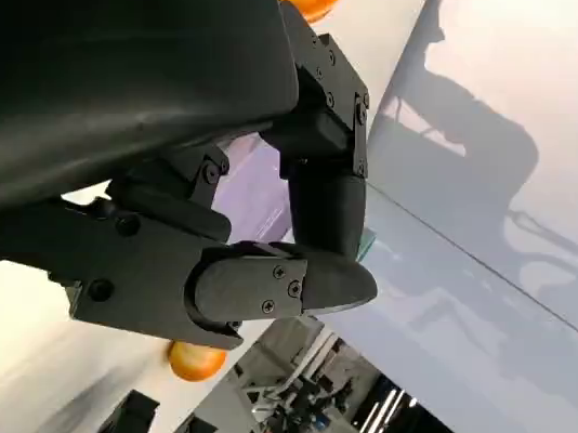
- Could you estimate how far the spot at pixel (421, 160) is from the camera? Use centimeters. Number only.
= 63.4
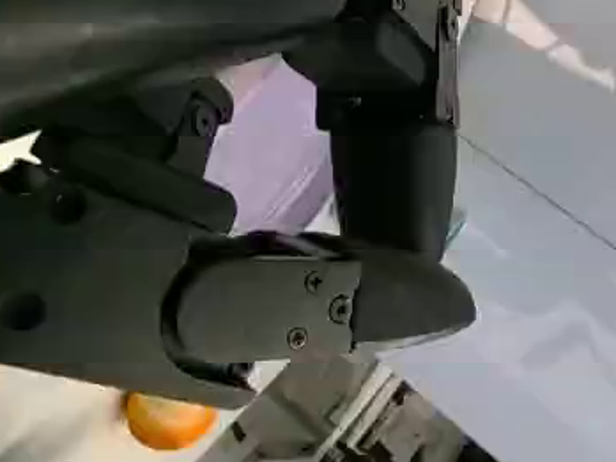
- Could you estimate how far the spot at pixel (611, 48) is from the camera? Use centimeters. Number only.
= 55.3
